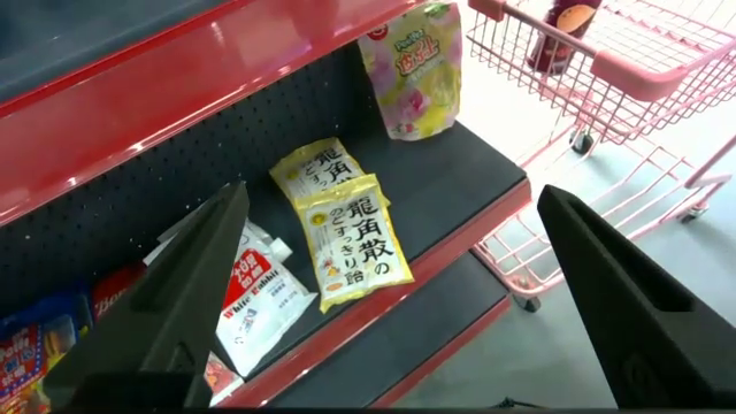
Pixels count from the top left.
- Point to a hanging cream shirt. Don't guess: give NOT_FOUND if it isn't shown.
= NOT_FOUND
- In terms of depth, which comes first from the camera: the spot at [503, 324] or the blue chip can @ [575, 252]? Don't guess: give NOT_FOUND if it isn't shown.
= NOT_FOUND
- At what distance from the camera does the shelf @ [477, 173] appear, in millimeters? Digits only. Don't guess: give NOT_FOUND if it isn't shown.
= 616
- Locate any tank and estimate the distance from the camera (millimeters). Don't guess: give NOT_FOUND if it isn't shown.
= NOT_FOUND
